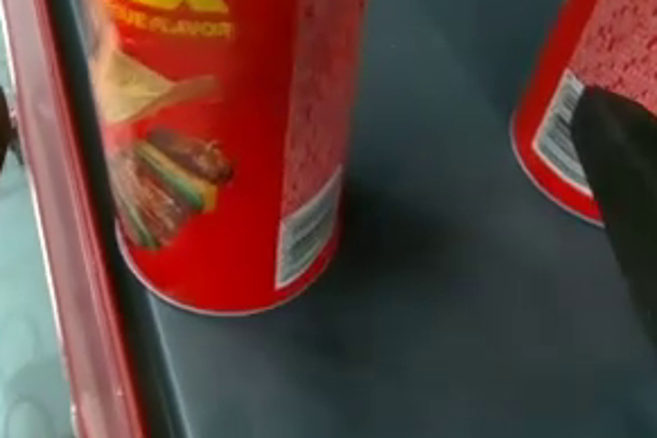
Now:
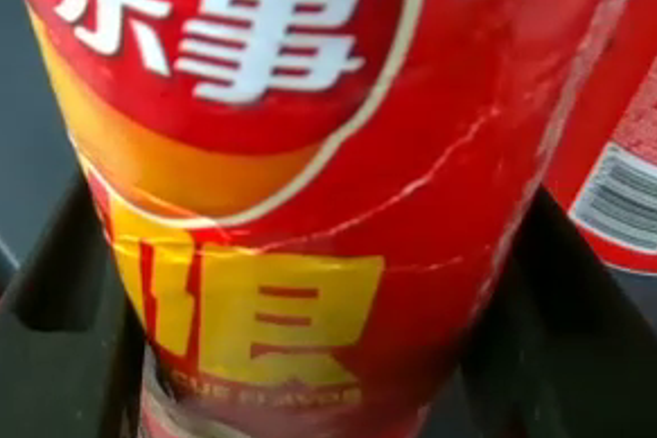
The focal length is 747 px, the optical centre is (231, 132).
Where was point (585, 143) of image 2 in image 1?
[550, 71]
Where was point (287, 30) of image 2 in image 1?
out of view
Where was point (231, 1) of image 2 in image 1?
out of view
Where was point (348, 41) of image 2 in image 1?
out of view
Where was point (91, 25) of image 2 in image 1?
moved
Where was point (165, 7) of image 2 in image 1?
out of view
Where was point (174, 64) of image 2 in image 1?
out of view
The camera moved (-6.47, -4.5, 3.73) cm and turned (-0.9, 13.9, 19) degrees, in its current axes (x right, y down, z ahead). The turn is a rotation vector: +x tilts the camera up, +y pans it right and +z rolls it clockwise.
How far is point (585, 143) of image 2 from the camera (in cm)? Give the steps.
In image 1: (550, 71)
Lens distortion: small
Without the rotation = (550, 71) rotated by (0.9, -13.9, -19) degrees = (320, -2)
Disparity in x = 320 − 585 = -265 px
Pixels from centre = 320 − 231 = 89 px
Depth = (focal length × move right − pixels from centre × move ahead) / disparity = (747 × (-6.47) − 89 × 3.73) / (-265) = (-4833.09 − 331.97) / (-265) = -5165.06 / (-265) = 19.5 cm
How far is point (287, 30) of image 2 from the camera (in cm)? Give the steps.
In image 1: out of view, so can't triangulate
Depth ≈ 5.0 cm
